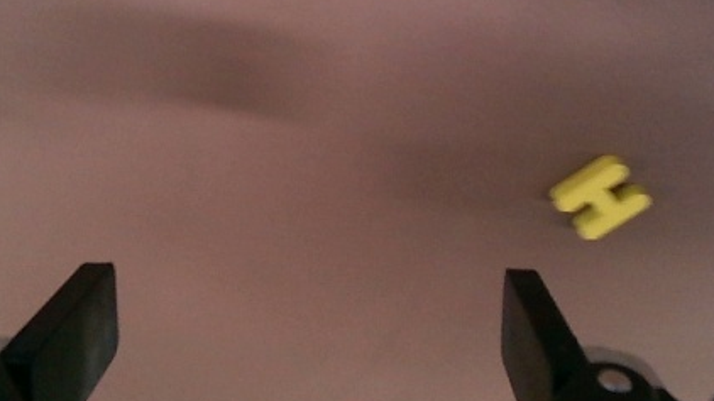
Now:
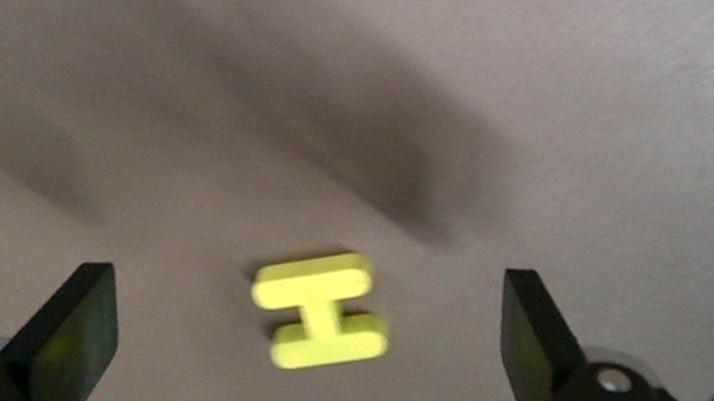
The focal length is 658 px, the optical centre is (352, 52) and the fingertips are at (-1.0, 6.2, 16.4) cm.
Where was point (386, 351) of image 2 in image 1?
[653, 204]
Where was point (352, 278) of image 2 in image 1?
[614, 169]
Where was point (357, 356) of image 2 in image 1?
[634, 213]
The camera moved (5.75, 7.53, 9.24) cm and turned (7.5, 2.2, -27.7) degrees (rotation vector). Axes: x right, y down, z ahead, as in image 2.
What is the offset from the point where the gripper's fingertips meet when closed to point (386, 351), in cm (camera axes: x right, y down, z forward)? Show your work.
Match in image 1: (653, 204)
Lens distortion: small
With the camera's turn undone = (653, 204) rotated by (-7.5, -2.2, 27.7) degrees = (510, 416)
Parallax in x = 510 − 386 = 124 px
Pixels from centre = 510 − 352 = 158 px
Depth = (focal length × move right − pixels from centre × move ahead) / parallax = (658 × 5.75 − 158 × 9.24) / 124 = (3783.5 − 1459.92) / 124 = 2323.58 / 124 = 18.7 cm
Right of the camera = (x − centre x) × depth / focal length = (386 − 352) × 18.7 / 658 = 1.0 cm
Down from the camera = (y − centre y) × depth / focal length = (351 − 52) × 18.7 / 658 = 8.5 cm
From the fingertips = (right, down, depth) − fingertips = (1.0, 8.5, 18.7) − (-1.0, 6.2, 16.4) = (2.0, 2.3, 2.3) cm
Between the fingers? no
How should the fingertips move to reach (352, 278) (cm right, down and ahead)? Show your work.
Match in image 1: (614, 169)
Lens distortion: small
With the camera's turn undone = (614, 169) rotated by (-7.5, -2.2, 27.7) degrees = (490, 363)
Parallax in x = 490 − 352 = 138 px
Pixels from centre = 490 − 352 = 138 px
Depth = (focal length × move right − pixels from centre × move ahead) / parallax = (658 × 5.75 − 138 × 9.24) / 138 = (3783.5 − 1275.12) / 138 = 2508.38 / 138 = 18.2 cm
Right of the camera = (x − centre x) × depth / focal length = (352 − 352) × 18.2 / 658 = 0.0 cm
Down from the camera = (y − centre y) × depth / focal length = (278 − 52) × 18.2 / 658 = 6.3 cm
From the fingertips = (right, down, depth) − fingertips = (0.0, 6.3, 18.2) − (-1.0, 6.2, 16.4) = (1.0, 0.1, 1.8) cm
Between the fingers? no
